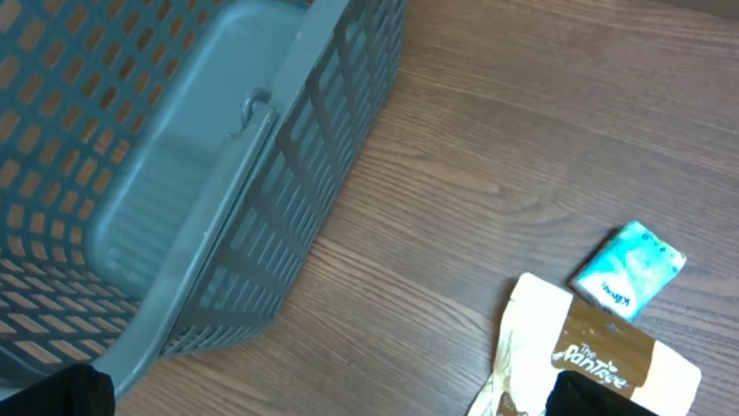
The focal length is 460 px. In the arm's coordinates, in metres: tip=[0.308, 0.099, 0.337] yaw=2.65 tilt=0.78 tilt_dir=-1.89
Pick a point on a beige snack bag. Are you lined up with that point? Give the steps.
Beige snack bag: at (560, 336)
Spot straight below the gripper: (386, 379)
Error right in the image ≈ 0.140 m
Error up in the image ≈ 0.034 m
Image right, in the arm's axes = (cos(yaw), sin(yaw)) = (cos(2.65), sin(2.65)) = (-0.882, 0.472)
Image up, in the arm's axes = (-sin(yaw), cos(yaw)) = (-0.472, -0.882)
Move = error right × image right + error up × image up = 0.140 × (-0.882, 0.472) + 0.034 × (-0.472, -0.882) = (-0.140, 0.036) m
Target = tip + move = (0.308, 0.099) + (-0.140, 0.036) = (0.168, 0.135) m
Length of the move = √((-0.140)² + 0.036²) = 0.145 m
Lined up (within 0.02 m)? 0.145 ≥ 0.02, so no
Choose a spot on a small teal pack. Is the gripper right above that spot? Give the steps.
Small teal pack: at (636, 263)
Spot straight below the gripper: (386, 379)
Error right in the image ≈ 0.211 m
Error up in the image ≈ 0.093 m
Image right, in the arm's axes = (cos(yaw), sin(yaw)) = (cos(2.65), sin(2.65)) = (-0.882, 0.472)
Image up, in the arm's axes = (-sin(yaw), cos(yaw)) = (-0.472, -0.882)
Move = error right × image right + error up × image up = 0.211 × (-0.882, 0.472) + 0.093 × (-0.472, -0.882) = (-0.230, 0.018) m
Target = tip + move = (0.308, 0.099) + (-0.230, 0.018) = (0.078, 0.117) m
Length of the move = √((-0.230)² + 0.018²) = 0.231 m
Lined up (within 0.02 m)? 0.231 ≥ 0.02, so no
